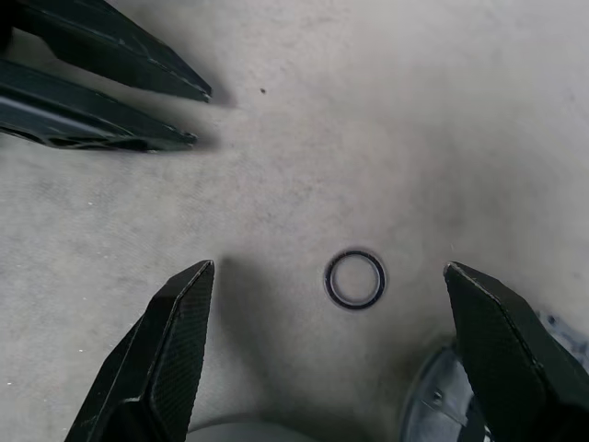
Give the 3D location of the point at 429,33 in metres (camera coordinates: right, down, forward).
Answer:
(0.053, -0.071, 0.139)

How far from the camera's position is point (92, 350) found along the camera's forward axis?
0.372 ft

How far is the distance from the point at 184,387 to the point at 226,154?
0.251 feet

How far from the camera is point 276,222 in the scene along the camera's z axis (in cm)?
12.3

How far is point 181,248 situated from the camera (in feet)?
0.394

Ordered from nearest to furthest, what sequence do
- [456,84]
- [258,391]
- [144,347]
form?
[144,347], [258,391], [456,84]

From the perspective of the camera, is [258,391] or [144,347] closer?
[144,347]

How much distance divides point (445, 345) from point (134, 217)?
11.1 cm

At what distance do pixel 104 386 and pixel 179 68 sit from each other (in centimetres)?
8.9

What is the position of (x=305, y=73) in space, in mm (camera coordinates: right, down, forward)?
(5, -53, 133)

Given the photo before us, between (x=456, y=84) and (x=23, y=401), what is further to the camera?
(x=456, y=84)

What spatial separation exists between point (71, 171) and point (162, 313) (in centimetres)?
7.4

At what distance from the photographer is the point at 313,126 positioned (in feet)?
0.427

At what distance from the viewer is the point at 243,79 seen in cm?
13.1

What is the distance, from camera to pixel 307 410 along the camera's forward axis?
0.113 metres

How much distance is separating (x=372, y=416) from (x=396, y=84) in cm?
11.5

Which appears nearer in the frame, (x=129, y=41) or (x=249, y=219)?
(x=129, y=41)

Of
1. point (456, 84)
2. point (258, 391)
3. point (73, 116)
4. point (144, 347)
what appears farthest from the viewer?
point (456, 84)

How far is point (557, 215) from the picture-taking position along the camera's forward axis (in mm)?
130

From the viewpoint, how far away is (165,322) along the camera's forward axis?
0.240ft

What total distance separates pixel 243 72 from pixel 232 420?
0.383 feet

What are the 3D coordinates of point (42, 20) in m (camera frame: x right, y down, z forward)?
(-0.066, -0.053, 0.097)

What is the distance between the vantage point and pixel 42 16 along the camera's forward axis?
0.314 feet
